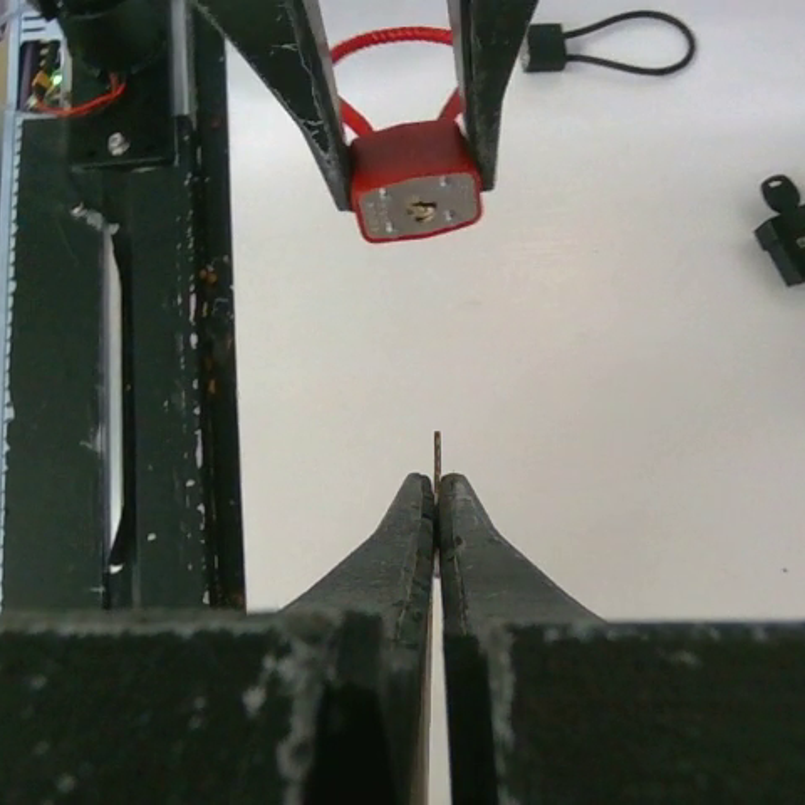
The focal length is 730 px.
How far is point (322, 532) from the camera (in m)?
0.45
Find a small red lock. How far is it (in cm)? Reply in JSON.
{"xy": [415, 168], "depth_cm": 18.5}
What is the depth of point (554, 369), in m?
0.48
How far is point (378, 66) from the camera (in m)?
0.55
